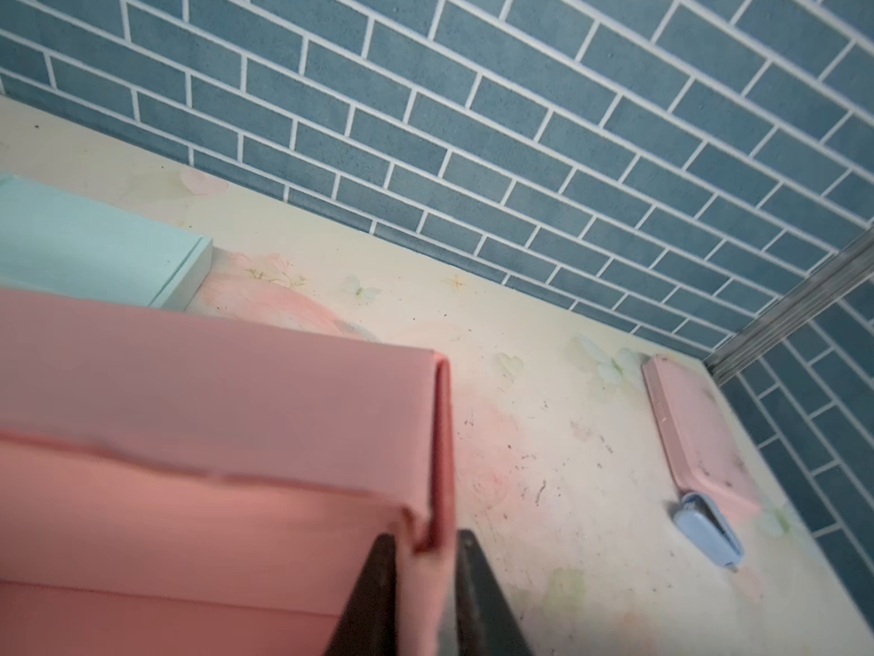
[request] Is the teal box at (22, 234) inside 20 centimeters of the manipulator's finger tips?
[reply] no
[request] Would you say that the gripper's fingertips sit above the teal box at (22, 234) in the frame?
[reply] no
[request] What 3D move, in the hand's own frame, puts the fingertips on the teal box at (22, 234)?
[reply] 28.8 centimeters left, 2.5 centimeters up, 21.9 centimeters forward
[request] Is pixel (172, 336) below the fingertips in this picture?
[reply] no
